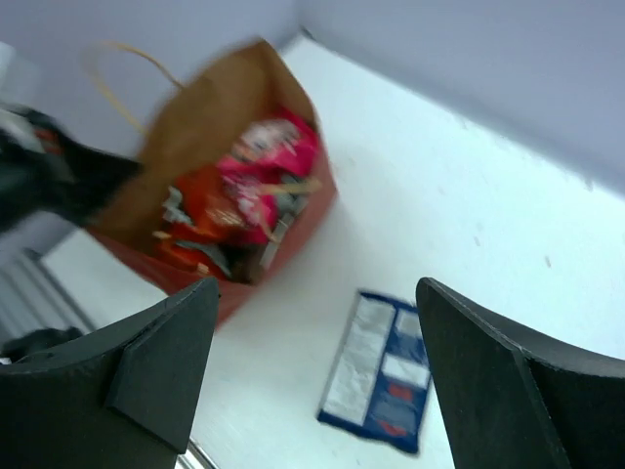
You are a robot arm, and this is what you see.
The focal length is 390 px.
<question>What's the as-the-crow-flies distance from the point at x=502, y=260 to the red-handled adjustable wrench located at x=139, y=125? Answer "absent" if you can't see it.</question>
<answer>absent</answer>
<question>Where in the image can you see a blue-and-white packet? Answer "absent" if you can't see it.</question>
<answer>x=381, y=375</answer>
